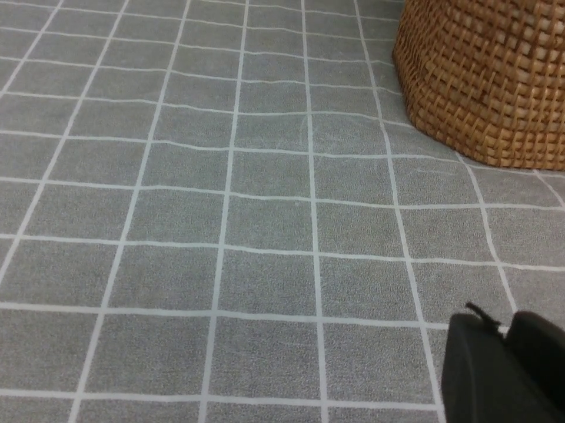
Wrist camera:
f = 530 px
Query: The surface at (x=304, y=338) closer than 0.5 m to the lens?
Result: yes
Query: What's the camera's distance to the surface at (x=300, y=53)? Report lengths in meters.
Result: The camera is 0.426 m from the surface at (x=300, y=53).
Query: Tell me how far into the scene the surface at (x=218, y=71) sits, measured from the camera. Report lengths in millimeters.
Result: Somewhere near 394 mm.
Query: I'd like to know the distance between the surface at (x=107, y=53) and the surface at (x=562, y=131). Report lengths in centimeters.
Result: Best guess: 31.4 cm.
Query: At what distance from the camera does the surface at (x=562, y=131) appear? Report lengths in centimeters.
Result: Roughly 32.0 cm from the viewpoint.
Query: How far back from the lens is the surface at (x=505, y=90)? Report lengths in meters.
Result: 0.309 m or so.
